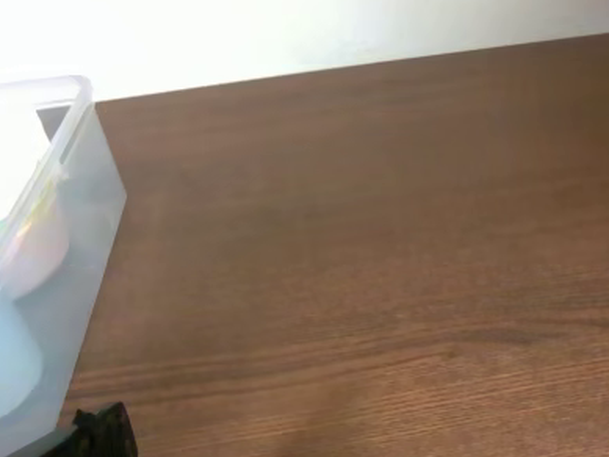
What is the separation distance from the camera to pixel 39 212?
0.289 m

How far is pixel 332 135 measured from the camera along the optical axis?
1.573 feet

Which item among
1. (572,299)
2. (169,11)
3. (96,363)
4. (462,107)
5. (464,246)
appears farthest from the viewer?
(169,11)

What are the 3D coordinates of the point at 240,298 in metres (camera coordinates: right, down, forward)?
(-0.040, 0.045, 0.335)

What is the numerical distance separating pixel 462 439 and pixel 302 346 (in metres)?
0.103

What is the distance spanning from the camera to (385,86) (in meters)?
0.545

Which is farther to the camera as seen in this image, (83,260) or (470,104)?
(470,104)

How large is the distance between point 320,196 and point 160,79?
0.970 feet

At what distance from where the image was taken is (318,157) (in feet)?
1.487

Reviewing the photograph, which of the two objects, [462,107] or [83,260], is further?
[462,107]

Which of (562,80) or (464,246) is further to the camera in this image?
(562,80)

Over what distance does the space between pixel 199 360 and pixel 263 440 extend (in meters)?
0.068

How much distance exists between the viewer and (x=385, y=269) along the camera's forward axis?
1.088 ft

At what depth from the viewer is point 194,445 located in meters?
0.260

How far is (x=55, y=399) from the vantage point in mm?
290

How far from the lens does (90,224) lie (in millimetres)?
360

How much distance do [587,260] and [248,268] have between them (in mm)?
226

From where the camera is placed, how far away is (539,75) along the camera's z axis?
51.7cm

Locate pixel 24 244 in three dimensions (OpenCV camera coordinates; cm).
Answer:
(-13.6, 0.8, 27.0)

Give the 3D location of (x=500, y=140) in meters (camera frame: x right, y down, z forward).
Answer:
(0.174, -0.079, 0.433)

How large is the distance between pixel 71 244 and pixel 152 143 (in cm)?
20.9

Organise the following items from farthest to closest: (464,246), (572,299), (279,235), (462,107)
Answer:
(462,107), (279,235), (464,246), (572,299)

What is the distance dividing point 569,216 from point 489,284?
92mm
